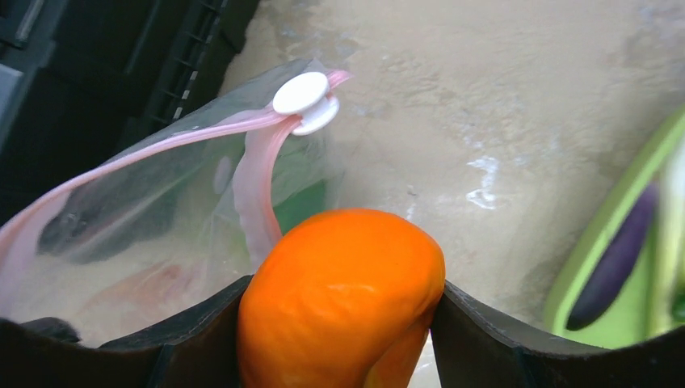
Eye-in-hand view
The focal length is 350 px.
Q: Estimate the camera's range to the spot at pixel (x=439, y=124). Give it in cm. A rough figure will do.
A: In camera coordinates, the spot at pixel (x=439, y=124) has a depth of 40 cm.
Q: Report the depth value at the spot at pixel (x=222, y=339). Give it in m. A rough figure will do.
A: The camera is separated from the spot at pixel (x=222, y=339) by 0.10 m.
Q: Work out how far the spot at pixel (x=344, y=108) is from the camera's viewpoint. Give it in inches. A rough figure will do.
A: From the lens, the spot at pixel (x=344, y=108) is about 16 in away.
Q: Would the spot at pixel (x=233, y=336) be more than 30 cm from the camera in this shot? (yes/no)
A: No.
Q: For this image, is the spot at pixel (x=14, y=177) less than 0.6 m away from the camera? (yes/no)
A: Yes.
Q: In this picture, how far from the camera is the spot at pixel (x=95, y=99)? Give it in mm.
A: From the viewpoint of this photo, the spot at pixel (x=95, y=99) is 257 mm away.
